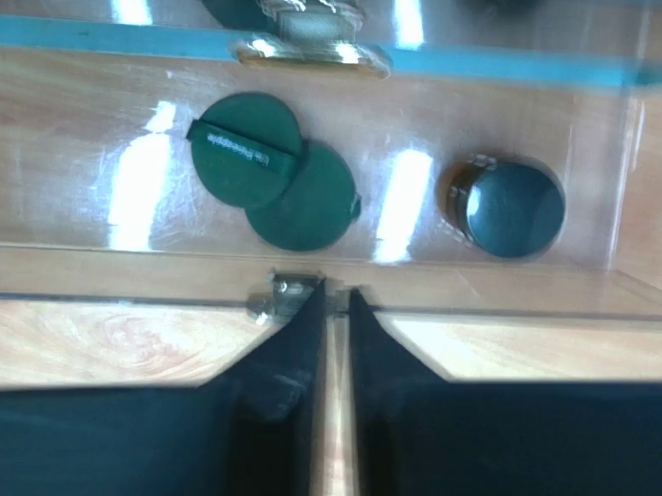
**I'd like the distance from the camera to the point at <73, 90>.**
0.254 m

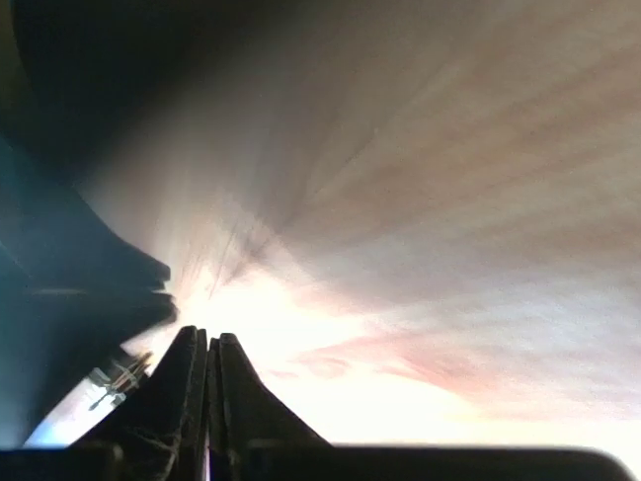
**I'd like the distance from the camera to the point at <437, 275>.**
0.131 m

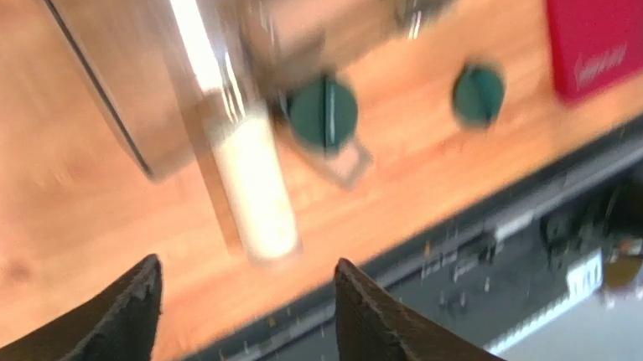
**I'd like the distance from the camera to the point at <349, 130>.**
0.380 m

